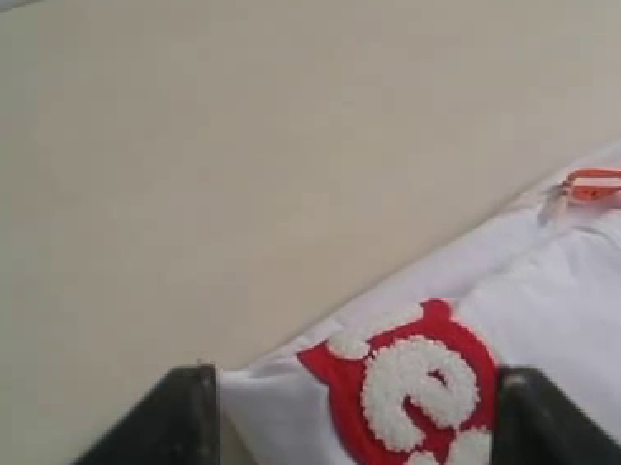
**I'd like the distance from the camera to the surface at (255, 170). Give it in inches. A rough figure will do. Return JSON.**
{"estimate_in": 15}

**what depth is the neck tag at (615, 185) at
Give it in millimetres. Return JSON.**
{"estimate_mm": 403}

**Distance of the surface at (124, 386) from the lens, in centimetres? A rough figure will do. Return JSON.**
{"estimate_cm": 33}

